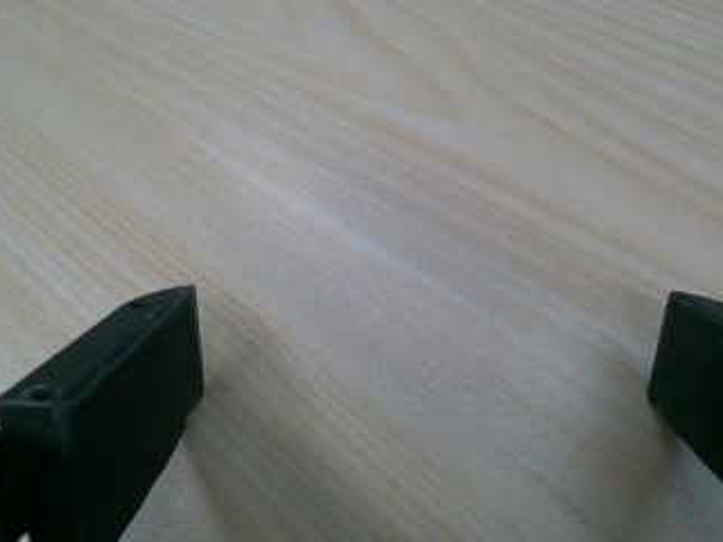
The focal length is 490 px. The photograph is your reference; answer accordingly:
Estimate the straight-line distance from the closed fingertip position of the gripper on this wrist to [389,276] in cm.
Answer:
0.8

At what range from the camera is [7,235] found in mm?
121

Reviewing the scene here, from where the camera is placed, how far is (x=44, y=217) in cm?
12.3

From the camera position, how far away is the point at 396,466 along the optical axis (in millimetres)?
94

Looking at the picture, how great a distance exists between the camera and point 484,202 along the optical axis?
121 mm

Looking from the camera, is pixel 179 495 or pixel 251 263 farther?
pixel 251 263

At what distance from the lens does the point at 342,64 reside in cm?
14.5

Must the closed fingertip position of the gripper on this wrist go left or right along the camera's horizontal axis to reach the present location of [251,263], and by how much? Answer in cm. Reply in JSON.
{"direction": "left", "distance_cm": 3.8}

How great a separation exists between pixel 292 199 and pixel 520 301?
0.060 metres

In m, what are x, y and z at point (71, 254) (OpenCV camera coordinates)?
(-0.069, -0.004, 0.118)

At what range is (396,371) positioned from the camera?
0.102 meters

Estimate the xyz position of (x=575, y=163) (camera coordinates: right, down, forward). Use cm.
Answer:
(5.6, -2.8, 12.6)

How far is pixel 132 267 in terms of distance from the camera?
0.379 feet

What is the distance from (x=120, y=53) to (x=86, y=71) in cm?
1.1

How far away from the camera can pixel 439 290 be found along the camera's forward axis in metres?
0.110

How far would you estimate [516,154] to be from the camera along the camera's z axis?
0.418ft

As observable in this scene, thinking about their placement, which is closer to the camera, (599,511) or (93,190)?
(599,511)

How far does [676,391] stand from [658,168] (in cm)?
7.0

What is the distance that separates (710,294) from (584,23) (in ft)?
0.308

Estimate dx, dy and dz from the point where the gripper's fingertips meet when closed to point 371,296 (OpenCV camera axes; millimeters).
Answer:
(-10, -1, -2)

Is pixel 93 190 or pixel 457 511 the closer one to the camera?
pixel 457 511

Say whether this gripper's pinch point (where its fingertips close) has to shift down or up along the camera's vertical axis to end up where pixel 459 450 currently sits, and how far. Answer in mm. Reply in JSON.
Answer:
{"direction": "down", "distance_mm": 28}

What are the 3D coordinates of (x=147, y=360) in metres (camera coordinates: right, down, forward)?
(-0.029, 0.012, 0.068)

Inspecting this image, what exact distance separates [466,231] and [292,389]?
5.4 centimetres

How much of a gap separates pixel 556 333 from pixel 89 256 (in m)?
0.108
